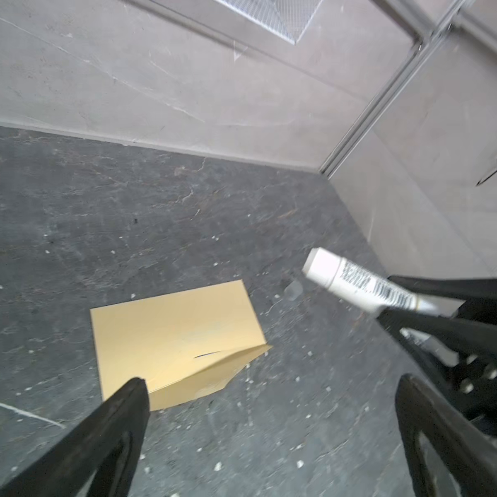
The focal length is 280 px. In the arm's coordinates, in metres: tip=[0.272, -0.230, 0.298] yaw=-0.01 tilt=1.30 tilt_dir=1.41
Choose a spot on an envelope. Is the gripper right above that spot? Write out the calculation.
Envelope: at (173, 336)
Going straight down, the gripper lands at: (128, 490)
Offset right in the picture ≈ 0.006 m
Offset up in the picture ≈ 0.147 m
Picture right, in the arm's axes = (cos(yaw), sin(yaw)) = (cos(-0.01), sin(-0.01)) = (1.000, -0.010)
Picture up, in the arm's axes = (-sin(yaw), cos(yaw)) = (0.010, 1.000)
Move = offset right × picture right + offset up × picture up = 0.006 × (1.000, -0.010) + 0.147 × (0.010, 1.000) = (0.007, 0.147) m
Target = tip + move = (0.272, -0.230) + (0.007, 0.147) = (0.279, -0.083) m
Distance to move = √(0.007² + 0.147²) = 0.147 m
Lined up (within 0.02 m)? 0.147 ≥ 0.02, so no
